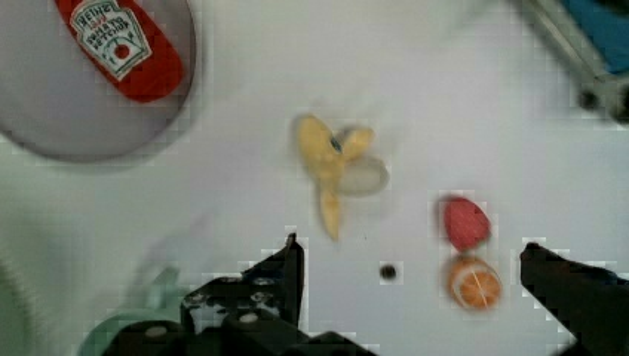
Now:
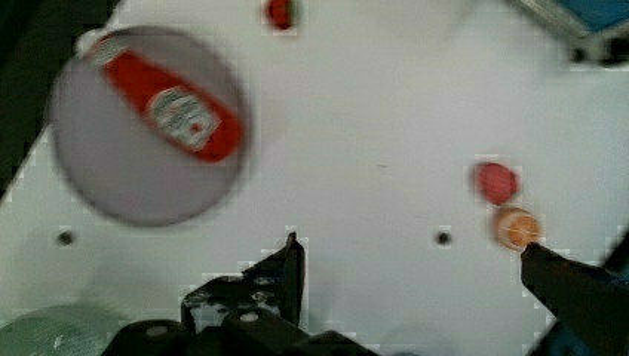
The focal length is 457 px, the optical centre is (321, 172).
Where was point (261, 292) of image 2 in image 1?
on the gripper
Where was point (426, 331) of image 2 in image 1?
out of view
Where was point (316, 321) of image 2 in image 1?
hidden
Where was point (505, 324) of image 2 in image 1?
out of view
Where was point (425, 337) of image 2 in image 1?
out of view
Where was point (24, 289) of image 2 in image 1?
out of view
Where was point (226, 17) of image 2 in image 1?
out of view
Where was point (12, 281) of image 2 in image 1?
out of view
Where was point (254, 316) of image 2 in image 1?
on the gripper
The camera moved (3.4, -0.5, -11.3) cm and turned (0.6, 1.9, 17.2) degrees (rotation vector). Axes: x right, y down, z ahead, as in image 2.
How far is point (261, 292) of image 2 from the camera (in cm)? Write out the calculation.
Same point in image 1: it moves with the camera, so can't triangulate
Depth by eye ≈ 11.6 cm
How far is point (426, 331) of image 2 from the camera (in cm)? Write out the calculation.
Same point in image 1: out of view, so can't triangulate
Depth by eye ≈ 57.1 cm
